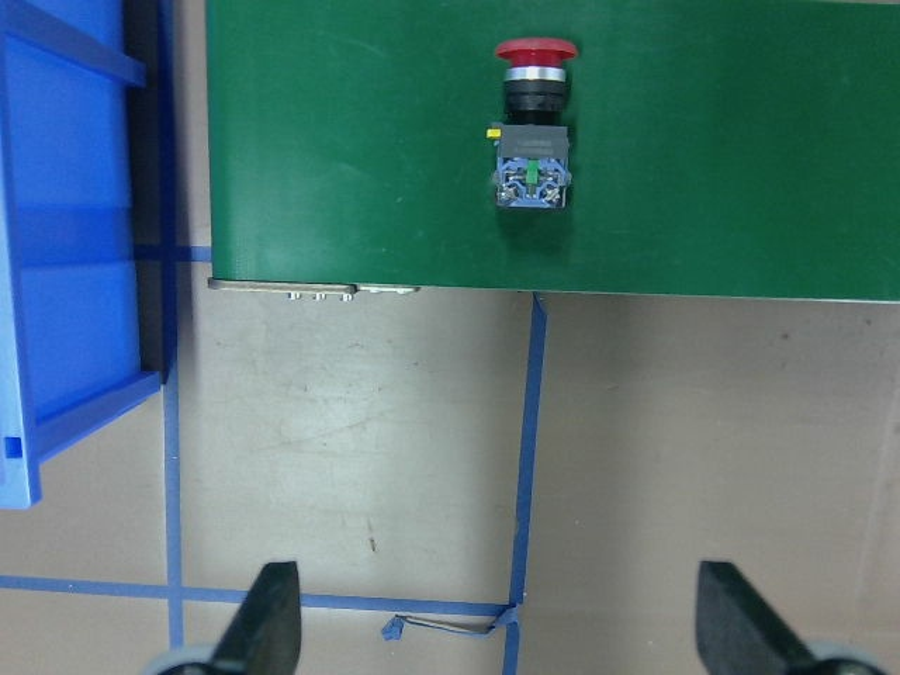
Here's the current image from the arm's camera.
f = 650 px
The sideways and vertical offset from the gripper's axis to the blue plastic bin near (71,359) is twenty-two centimetres to the left and three centimetres up.
To center on the red-capped button, the arm must translate right.
Along the tool axis, the blue plastic bin sits beyond the tool tip by nineteen centimetres.
The remaining forward travel before the fingers are even with the red-capped button is eighteen centimetres.
